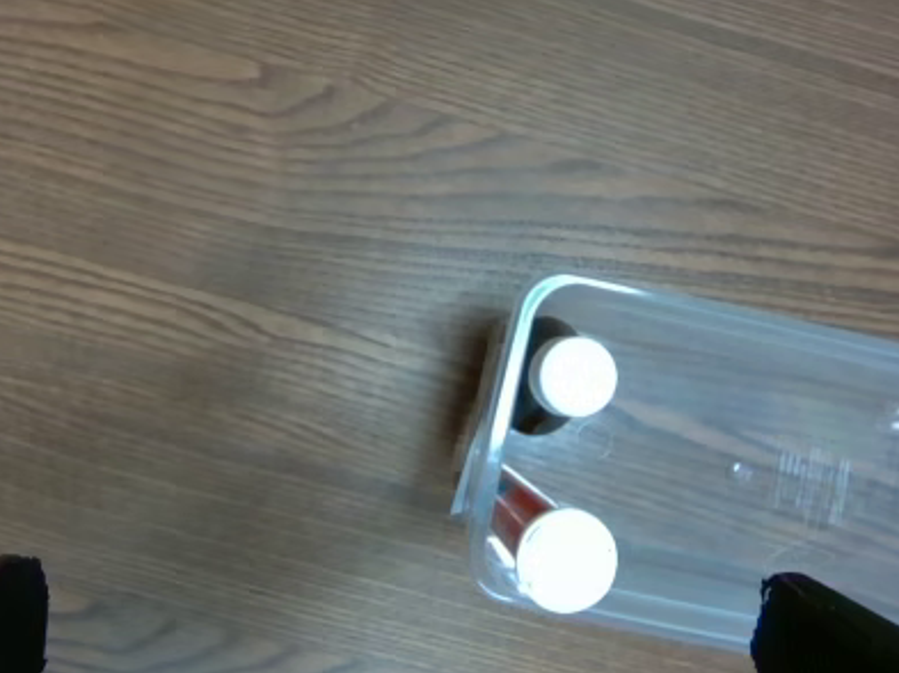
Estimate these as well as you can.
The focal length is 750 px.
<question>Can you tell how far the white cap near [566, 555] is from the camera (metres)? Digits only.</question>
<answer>0.246</answer>
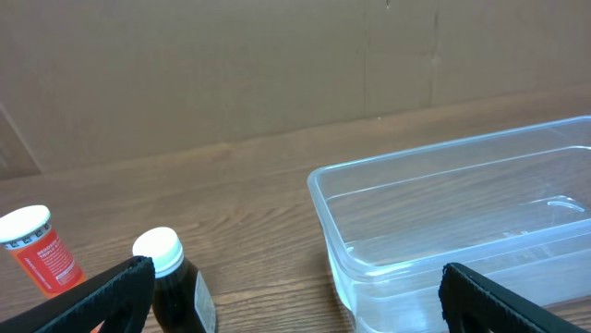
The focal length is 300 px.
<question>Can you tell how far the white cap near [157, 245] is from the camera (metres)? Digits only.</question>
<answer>0.202</answer>
